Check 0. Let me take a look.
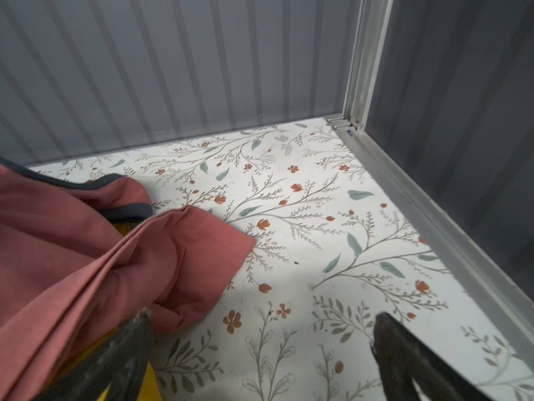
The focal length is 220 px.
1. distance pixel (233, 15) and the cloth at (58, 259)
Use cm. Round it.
38cm.
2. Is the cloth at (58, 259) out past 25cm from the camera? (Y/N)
N.
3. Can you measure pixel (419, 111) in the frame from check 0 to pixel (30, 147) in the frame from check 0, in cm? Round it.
68cm.
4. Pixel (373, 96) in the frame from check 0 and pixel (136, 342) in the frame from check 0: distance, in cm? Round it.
49cm.
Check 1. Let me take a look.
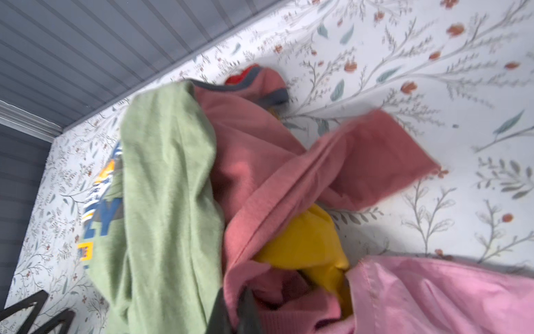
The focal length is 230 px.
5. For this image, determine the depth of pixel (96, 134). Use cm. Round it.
57cm.
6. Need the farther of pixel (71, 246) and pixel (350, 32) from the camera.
Pixel (71, 246).
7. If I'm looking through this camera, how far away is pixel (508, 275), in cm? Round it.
21cm.
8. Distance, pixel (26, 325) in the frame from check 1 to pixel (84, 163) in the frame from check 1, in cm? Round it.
38cm.
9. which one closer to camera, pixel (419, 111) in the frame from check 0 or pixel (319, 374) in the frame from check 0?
Pixel (319, 374) in the frame from check 0.
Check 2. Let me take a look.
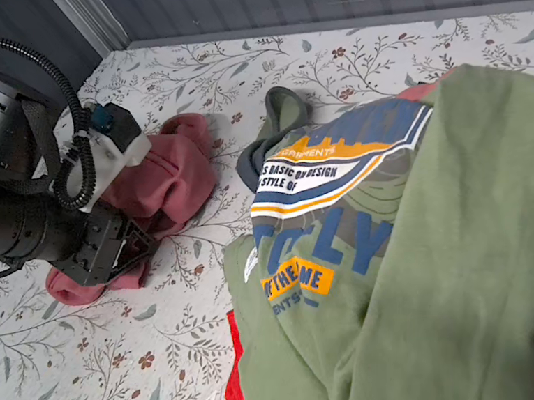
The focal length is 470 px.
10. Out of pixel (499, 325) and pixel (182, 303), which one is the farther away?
Pixel (182, 303).
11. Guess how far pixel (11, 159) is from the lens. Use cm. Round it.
36cm.
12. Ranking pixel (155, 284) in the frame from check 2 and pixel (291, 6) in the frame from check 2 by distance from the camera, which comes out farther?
Pixel (291, 6) in the frame from check 2.
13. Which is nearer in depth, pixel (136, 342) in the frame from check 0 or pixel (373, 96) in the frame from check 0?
Pixel (136, 342) in the frame from check 0.
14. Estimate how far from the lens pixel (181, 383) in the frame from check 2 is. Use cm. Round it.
41cm.
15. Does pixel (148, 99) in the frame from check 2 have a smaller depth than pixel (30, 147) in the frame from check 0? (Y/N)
N.
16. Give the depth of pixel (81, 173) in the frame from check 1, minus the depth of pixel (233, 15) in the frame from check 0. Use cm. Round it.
20cm.
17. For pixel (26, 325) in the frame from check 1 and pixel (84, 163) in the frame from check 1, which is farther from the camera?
Pixel (84, 163) in the frame from check 1.
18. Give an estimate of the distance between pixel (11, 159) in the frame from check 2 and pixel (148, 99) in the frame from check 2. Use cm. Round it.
39cm.
